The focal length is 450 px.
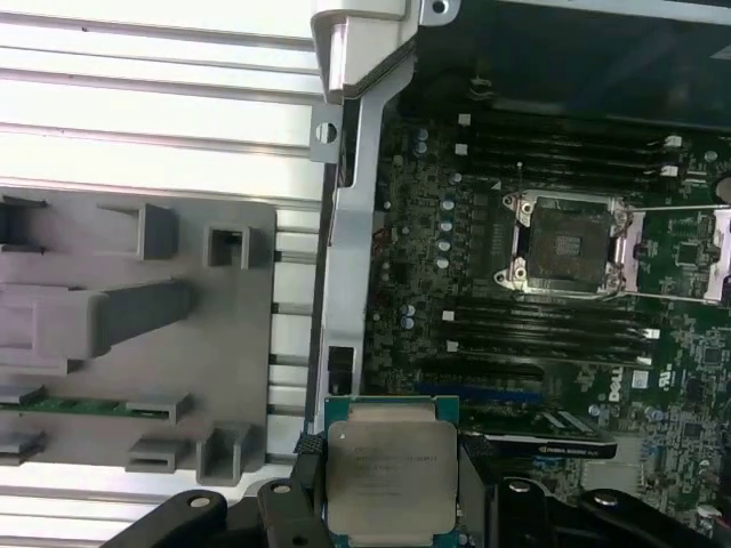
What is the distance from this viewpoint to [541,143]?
1.075ft

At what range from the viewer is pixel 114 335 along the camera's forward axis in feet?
0.730

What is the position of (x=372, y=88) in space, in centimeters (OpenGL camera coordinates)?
(0.3, 8.0, -18.8)

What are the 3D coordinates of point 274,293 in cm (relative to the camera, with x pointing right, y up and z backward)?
(-6.9, -1.1, -34.2)

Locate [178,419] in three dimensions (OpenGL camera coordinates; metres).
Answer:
(-0.135, -0.101, -0.324)

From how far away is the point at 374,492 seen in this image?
145 millimetres

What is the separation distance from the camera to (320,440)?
5.62 inches

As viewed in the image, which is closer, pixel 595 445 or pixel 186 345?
pixel 595 445

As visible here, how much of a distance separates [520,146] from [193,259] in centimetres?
25.4

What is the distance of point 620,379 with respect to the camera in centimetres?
34.2

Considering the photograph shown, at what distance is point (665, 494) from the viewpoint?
348mm

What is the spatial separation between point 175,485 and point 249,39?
345mm

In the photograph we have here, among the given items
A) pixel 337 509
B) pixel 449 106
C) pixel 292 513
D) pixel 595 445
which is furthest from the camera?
pixel 449 106

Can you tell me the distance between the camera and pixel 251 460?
1.130 feet

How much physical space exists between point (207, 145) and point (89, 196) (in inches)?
3.69

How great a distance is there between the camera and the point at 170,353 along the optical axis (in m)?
0.338

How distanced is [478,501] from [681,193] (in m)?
0.325

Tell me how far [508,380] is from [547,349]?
0.037m

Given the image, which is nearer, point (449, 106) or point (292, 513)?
point (292, 513)

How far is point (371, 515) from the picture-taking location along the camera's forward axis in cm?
14.5

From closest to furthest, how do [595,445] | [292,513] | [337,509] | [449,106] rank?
[292,513]
[337,509]
[595,445]
[449,106]

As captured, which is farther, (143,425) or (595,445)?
(143,425)
